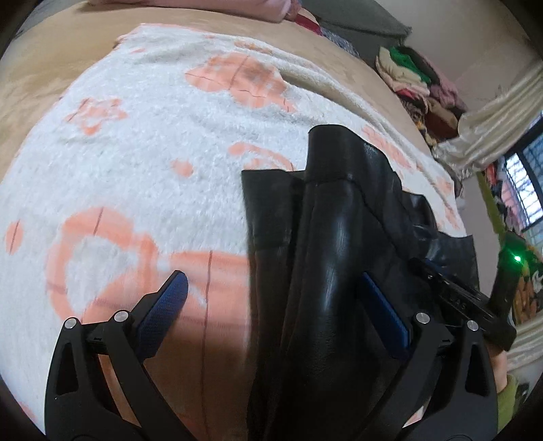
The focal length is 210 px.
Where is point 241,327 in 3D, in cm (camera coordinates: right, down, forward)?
(-1.8, 6.6, 11.1)

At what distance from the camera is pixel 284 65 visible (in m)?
0.26

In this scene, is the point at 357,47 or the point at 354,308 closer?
the point at 354,308

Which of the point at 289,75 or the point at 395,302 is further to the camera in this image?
the point at 289,75

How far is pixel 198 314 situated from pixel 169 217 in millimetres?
62

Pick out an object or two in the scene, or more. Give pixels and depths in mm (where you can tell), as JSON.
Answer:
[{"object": "blanket", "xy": [135, 152], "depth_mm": 125}, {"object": "curtain", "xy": [491, 125]}, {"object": "jacket", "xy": [325, 257], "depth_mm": 97}]

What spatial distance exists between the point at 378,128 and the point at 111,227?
0.49m

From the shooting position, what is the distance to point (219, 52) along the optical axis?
0.669ft

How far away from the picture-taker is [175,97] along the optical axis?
0.542 ft

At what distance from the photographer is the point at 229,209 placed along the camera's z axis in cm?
14.2

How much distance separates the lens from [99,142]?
112mm

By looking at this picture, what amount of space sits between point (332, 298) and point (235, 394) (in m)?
0.08

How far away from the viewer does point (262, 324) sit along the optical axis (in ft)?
0.35

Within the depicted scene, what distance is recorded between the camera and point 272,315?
107mm

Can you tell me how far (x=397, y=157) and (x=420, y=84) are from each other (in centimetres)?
136.9

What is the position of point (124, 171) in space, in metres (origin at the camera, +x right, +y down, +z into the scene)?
(-0.101, -0.031, 0.116)

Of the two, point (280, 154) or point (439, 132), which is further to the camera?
point (439, 132)

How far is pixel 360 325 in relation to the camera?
9.9 cm
